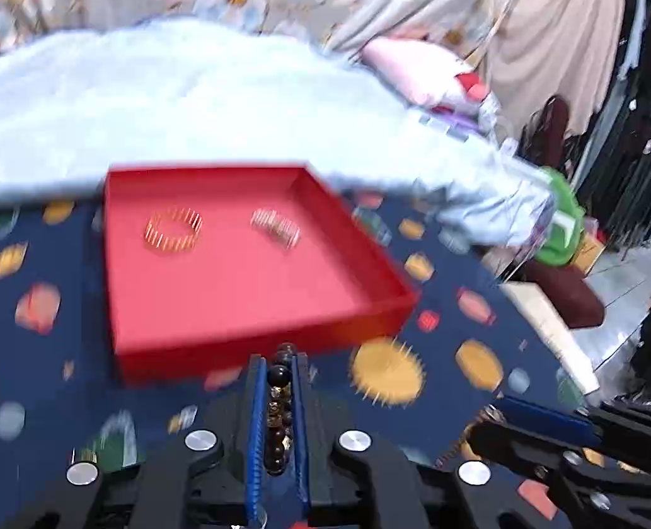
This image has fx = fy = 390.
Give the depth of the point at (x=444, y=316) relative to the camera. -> About 39.5 centimetres.
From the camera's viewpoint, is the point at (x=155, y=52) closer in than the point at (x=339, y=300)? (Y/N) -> N.
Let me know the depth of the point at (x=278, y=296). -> About 35.0 centimetres.
